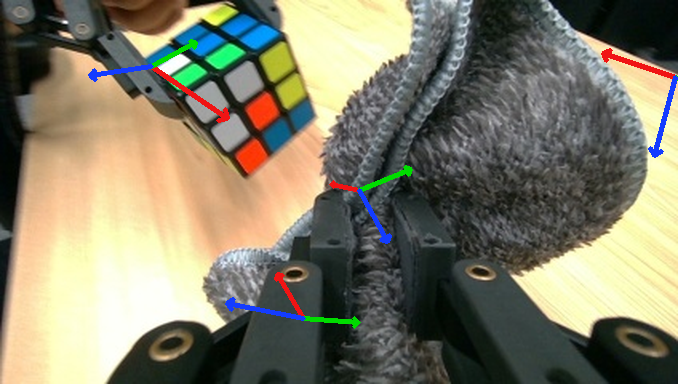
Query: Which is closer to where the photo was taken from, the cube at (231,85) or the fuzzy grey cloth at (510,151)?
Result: the fuzzy grey cloth
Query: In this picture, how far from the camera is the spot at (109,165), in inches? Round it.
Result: approximately 11 inches
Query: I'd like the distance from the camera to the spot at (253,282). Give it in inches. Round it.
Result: approximately 3 inches
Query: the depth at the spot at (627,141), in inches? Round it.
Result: approximately 3 inches
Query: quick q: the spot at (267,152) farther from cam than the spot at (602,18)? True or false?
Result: false
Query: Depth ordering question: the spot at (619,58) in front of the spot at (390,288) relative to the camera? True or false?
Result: false
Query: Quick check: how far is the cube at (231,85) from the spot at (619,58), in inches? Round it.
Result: approximately 17 inches
